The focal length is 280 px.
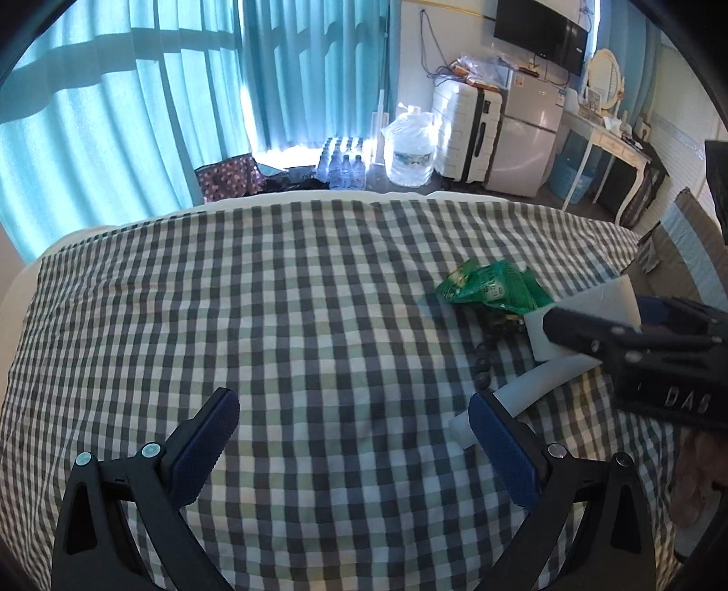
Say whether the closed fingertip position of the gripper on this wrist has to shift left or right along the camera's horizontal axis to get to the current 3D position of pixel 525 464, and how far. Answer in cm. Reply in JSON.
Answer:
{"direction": "right", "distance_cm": 5.0}

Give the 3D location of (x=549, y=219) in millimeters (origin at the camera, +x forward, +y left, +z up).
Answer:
(251, -226, 106)

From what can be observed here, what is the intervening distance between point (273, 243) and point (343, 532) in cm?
21.9

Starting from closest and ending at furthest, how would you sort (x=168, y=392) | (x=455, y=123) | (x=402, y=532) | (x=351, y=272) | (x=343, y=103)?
(x=402, y=532) < (x=168, y=392) < (x=351, y=272) < (x=455, y=123) < (x=343, y=103)

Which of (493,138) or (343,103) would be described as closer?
(493,138)

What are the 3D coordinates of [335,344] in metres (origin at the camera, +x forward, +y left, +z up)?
(0.182, 0.011, -0.021)

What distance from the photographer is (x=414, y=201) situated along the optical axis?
0.249 metres

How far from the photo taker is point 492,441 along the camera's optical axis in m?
0.084

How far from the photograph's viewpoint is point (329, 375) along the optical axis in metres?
0.169

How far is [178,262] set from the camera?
0.219m

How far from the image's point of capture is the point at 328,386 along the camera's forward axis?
16.5 centimetres

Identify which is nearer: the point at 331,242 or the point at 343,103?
the point at 331,242

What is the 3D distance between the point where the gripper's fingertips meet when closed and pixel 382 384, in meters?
0.041

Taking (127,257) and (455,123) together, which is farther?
(455,123)

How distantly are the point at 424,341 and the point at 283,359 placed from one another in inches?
3.75

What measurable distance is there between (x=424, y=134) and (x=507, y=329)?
1.402m

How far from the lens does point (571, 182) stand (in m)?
1.319

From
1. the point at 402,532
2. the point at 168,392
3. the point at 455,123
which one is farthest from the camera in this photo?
the point at 455,123

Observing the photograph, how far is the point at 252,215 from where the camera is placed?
0.237 meters

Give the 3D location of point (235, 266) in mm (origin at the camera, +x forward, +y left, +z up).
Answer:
(219, 98, 38)

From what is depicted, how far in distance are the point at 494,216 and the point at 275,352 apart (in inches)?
9.59

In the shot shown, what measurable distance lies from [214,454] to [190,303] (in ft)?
0.519

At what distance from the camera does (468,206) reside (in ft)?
0.832

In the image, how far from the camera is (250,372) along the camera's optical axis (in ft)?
0.566

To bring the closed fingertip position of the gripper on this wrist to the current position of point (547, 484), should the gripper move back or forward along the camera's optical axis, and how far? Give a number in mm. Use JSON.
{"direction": "back", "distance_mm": 81}

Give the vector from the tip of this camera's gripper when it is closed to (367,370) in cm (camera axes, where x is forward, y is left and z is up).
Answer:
(4.0, -1.0, -0.2)

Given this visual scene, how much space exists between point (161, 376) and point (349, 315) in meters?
0.147
